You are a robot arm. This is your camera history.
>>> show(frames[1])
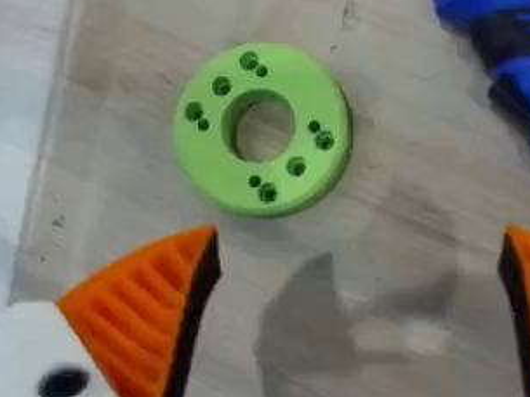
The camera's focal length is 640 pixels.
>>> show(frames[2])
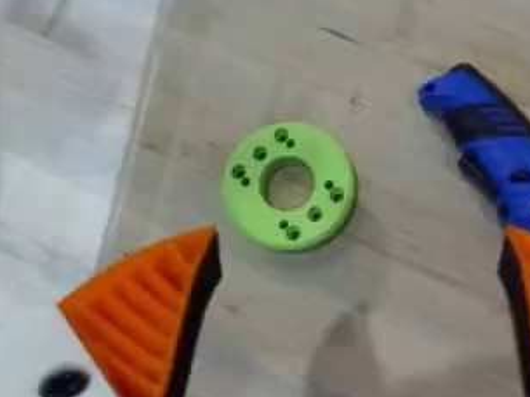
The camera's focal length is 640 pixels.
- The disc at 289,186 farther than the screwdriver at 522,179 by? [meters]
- 0.068 m
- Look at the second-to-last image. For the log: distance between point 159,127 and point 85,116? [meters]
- 0.043 m
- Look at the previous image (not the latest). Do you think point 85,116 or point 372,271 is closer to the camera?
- point 372,271
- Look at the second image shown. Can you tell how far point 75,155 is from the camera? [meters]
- 0.487 m
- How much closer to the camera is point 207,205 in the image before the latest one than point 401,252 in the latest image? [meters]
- 0.077 m
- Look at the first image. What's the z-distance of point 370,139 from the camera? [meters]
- 0.326 m
